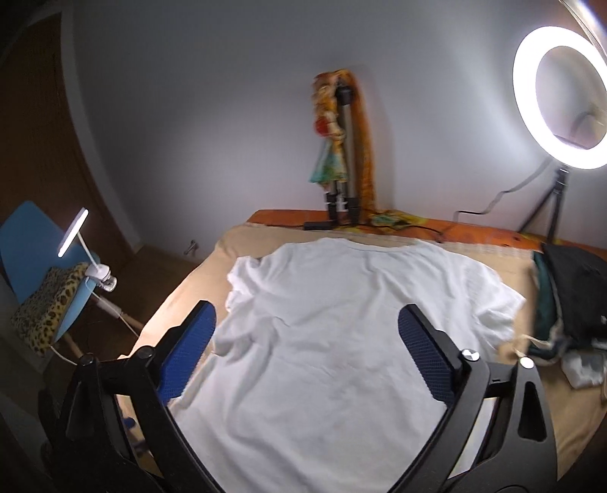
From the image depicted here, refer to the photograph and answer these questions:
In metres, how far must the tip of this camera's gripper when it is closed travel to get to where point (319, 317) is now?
0.228

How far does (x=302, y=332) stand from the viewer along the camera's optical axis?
326mm

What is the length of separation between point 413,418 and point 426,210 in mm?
435

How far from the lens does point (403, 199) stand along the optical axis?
498mm

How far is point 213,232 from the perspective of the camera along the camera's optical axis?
916mm

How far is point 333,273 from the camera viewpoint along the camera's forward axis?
16.08 inches

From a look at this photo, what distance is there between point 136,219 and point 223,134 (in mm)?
1110

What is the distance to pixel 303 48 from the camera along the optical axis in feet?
1.191

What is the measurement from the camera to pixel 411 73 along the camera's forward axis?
316 mm

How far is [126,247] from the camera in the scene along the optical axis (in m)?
1.266

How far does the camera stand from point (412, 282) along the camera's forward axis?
1.163 ft

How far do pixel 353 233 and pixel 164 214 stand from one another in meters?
0.970

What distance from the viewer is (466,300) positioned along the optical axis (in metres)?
0.296

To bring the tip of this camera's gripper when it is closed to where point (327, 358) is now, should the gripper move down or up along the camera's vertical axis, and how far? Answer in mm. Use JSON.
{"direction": "down", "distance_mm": 126}

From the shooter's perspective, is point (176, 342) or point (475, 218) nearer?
point (176, 342)

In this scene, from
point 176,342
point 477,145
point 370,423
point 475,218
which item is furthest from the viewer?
point 475,218

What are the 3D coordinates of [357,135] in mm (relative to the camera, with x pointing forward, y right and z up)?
(413, 104, 202)

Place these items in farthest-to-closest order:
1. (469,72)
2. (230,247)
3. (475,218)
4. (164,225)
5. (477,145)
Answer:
(164,225)
(230,247)
(475,218)
(477,145)
(469,72)

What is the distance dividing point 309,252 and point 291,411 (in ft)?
0.990

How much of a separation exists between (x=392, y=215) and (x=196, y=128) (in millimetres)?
621

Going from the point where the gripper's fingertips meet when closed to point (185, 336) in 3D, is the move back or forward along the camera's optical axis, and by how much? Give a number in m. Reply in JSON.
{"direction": "back", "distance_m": 0.052}

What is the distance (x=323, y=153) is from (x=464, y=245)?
1.141 ft

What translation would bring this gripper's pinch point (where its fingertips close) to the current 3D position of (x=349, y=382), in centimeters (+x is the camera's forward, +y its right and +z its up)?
(12.1, 5.6, -14.5)

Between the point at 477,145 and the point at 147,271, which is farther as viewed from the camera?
the point at 147,271

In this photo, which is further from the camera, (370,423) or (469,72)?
(469,72)

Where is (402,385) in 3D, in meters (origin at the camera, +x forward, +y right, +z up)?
(0.227, 0.121, -0.182)

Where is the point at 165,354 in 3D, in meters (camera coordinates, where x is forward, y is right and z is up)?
(0.065, -0.050, -0.041)
